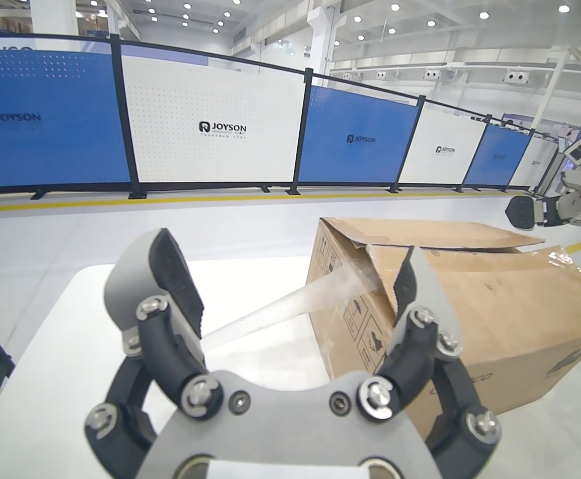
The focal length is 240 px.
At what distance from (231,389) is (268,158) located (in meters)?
2.40

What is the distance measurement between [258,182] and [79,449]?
7.586 ft

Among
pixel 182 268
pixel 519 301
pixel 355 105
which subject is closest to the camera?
pixel 182 268

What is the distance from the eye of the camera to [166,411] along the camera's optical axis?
262mm

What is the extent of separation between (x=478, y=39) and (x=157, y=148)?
6.98 metres

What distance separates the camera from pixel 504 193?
3.59 meters

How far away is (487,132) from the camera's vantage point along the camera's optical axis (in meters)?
3.03

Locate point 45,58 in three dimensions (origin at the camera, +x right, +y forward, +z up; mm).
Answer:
(-1573, 1342, 1158)

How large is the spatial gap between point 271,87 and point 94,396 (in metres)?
2.29

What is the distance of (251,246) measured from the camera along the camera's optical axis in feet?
5.32

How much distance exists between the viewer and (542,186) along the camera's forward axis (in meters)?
3.75

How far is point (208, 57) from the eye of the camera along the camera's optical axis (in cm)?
176.2

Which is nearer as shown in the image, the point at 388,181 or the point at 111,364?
the point at 111,364

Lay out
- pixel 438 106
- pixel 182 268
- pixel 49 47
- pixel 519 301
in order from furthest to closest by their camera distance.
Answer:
1. pixel 438 106
2. pixel 49 47
3. pixel 519 301
4. pixel 182 268

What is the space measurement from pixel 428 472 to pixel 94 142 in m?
2.34

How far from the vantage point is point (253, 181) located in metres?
2.37

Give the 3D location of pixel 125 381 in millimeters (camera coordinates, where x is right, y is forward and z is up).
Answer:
(-53, 73, -45)

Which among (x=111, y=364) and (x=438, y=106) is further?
(x=438, y=106)

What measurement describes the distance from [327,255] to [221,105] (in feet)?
6.77

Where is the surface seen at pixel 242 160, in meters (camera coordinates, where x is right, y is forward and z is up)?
(-0.446, 2.227, 0.750)

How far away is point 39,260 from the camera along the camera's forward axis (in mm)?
1201

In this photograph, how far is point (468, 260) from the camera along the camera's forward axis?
0.28 metres

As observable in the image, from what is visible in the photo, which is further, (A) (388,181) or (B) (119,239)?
(A) (388,181)
